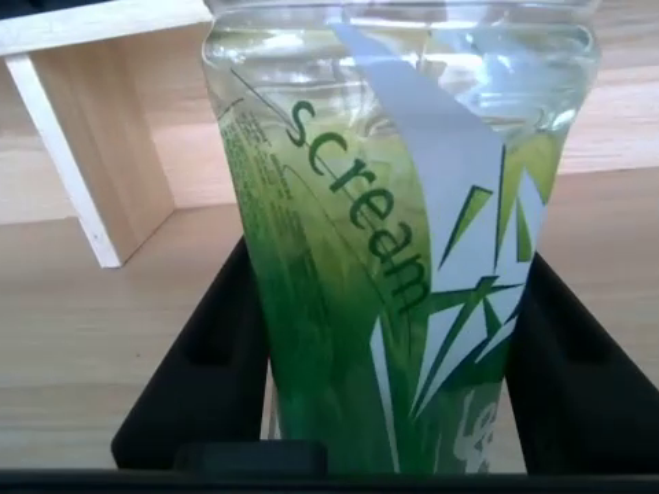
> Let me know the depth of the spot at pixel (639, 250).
28.5cm
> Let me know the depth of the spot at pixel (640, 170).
39.0cm
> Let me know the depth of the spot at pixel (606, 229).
31.3cm
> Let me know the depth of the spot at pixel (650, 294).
24.7cm
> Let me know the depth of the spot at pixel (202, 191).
46.1cm
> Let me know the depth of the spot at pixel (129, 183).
40.6cm
